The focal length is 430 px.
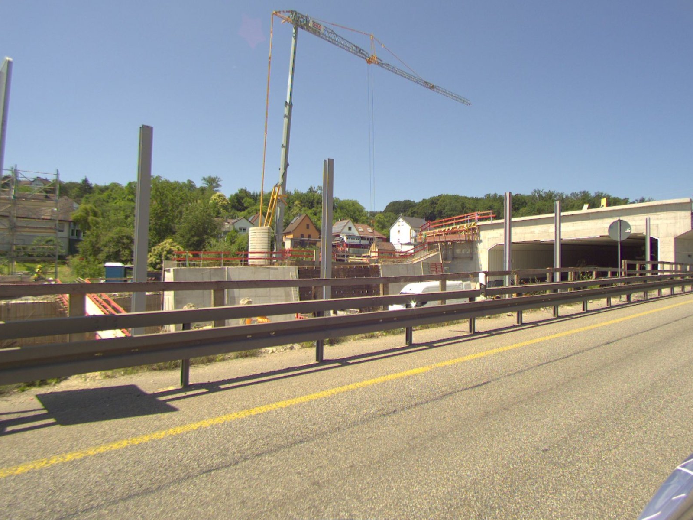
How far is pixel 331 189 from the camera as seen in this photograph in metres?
12.3

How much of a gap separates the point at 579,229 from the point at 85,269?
167 feet

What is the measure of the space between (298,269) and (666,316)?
28.2 metres

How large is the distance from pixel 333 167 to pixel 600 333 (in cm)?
772

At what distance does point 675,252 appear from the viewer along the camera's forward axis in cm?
3472

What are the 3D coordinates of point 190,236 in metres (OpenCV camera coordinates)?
(-24.19, -3.50, 66.50)

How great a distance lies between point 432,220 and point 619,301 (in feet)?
131

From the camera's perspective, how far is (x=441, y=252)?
4942cm

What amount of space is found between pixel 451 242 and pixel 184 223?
43.1 m

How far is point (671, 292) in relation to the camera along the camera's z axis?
62.5 ft

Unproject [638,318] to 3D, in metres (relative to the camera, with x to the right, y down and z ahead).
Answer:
(7.52, 1.44, 11.13)

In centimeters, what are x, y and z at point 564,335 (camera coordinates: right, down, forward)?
(434, 144, 861)

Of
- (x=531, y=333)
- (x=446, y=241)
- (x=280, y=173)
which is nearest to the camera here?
(x=531, y=333)

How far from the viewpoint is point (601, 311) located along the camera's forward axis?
12434 mm

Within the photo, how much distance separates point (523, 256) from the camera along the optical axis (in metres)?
52.2

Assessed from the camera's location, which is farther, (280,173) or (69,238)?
(69,238)

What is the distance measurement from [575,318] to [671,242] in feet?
103

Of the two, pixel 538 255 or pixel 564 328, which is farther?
pixel 538 255

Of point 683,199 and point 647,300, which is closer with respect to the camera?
point 647,300

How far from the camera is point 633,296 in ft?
55.3

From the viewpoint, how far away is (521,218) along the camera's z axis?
44459 mm

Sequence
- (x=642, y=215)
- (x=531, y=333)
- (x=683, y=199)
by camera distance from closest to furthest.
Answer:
(x=531, y=333) < (x=683, y=199) < (x=642, y=215)

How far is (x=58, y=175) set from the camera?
104ft
